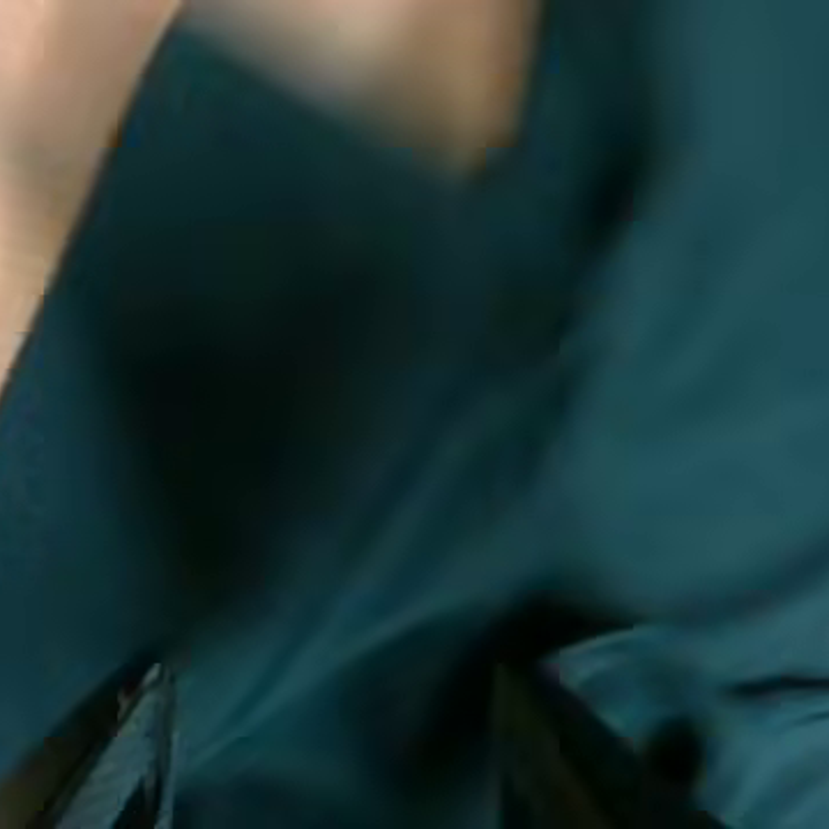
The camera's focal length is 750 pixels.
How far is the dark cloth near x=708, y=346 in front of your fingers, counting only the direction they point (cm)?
7.7cm
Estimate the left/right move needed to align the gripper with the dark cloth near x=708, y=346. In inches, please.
3.1in to the right
